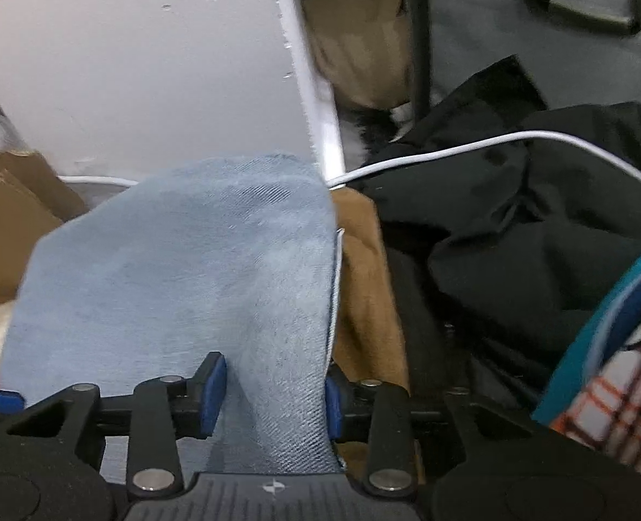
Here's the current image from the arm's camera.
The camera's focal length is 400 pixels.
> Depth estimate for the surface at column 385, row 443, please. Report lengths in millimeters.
Looks like 68 mm.
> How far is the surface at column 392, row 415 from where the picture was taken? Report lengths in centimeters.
Around 7.9 cm.
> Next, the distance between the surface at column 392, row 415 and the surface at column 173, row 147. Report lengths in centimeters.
It's about 25.7 cm.
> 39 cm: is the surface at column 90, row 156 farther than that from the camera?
No.
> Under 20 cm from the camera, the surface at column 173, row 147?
No.
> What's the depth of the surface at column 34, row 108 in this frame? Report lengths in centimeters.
It's about 23.4 cm away.
